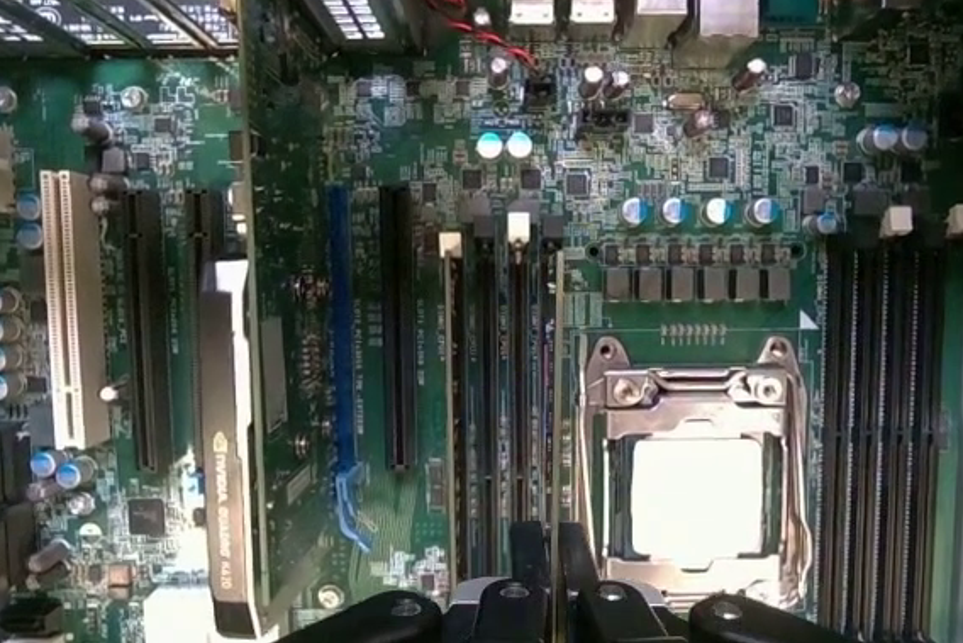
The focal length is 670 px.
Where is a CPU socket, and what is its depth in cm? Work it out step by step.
Location: (695, 450)
Edges: (582, 473), (804, 473)
Span in the image = 804 - 582 = 222 px
Real span ~ 7.4 cm
Distance from the camera = focal length * real span / span in the image = 670 * 7.4 / 222 = 22.3 cm
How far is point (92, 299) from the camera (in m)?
0.209
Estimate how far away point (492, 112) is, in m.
0.214
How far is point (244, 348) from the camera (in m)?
0.149
